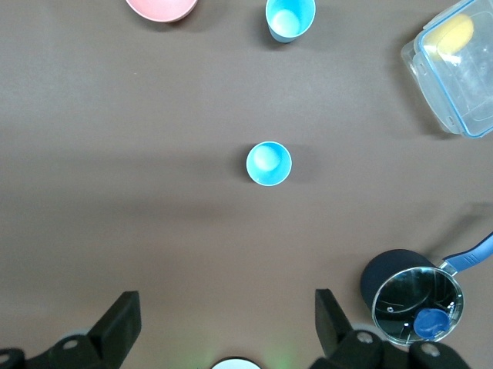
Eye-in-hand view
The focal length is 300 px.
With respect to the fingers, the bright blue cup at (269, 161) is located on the right.
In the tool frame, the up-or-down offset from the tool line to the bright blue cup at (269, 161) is 58 millimetres up.
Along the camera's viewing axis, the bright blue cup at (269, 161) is 574 millimetres out.
